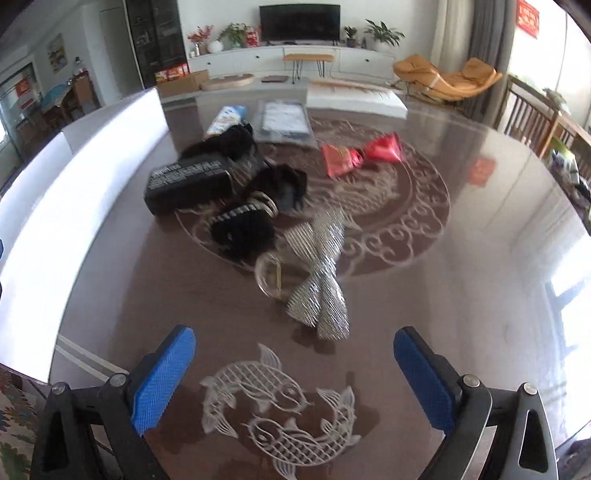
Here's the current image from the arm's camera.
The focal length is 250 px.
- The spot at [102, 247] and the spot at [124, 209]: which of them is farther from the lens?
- That would be the spot at [124, 209].
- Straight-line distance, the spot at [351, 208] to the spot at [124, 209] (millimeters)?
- About 299 millimeters, straight-line.
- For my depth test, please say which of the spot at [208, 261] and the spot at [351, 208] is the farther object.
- The spot at [351, 208] is the farther one.
